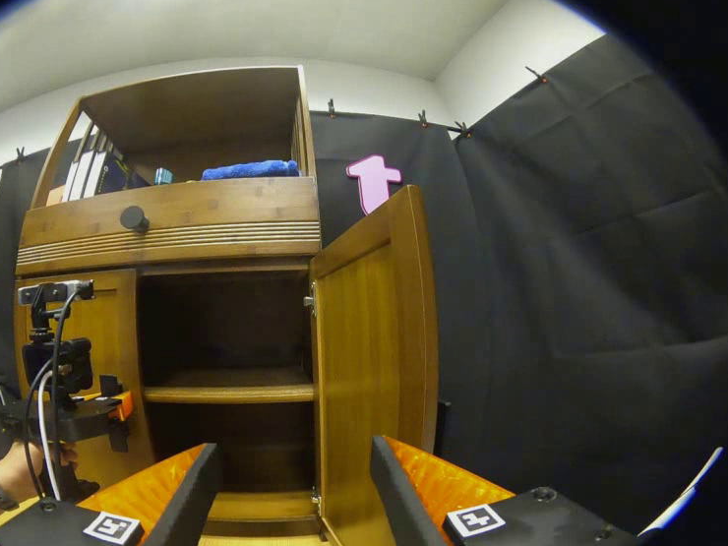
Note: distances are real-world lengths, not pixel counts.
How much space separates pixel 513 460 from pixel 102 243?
3.742 feet

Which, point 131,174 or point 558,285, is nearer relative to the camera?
point 131,174

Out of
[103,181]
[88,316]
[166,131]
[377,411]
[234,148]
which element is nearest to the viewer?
[377,411]

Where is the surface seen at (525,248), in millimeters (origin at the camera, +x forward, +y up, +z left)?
(884, 99, -505)

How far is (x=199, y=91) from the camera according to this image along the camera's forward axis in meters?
0.584

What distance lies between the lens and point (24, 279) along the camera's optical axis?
314 mm

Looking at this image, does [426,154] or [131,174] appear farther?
[426,154]

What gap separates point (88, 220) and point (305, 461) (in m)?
0.803

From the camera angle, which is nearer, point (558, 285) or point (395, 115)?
point (558, 285)

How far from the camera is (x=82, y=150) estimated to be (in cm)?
51.6

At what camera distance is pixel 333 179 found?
3.104 ft

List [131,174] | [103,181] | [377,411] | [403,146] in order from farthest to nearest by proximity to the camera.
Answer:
1. [403,146]
2. [131,174]
3. [103,181]
4. [377,411]

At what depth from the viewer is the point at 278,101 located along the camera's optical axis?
705 mm

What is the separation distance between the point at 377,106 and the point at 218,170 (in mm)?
980

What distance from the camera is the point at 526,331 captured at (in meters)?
0.824

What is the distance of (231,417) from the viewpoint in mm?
667

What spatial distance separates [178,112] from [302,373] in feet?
2.699

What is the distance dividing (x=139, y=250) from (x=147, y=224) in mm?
47

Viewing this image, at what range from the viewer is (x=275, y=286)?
78.8 cm

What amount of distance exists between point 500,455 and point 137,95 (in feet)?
4.896

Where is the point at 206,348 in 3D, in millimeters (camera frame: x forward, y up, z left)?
(704, -215, 396)

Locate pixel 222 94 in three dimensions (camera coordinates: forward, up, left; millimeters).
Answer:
(626, 532, 313)

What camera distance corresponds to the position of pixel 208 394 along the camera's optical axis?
419mm
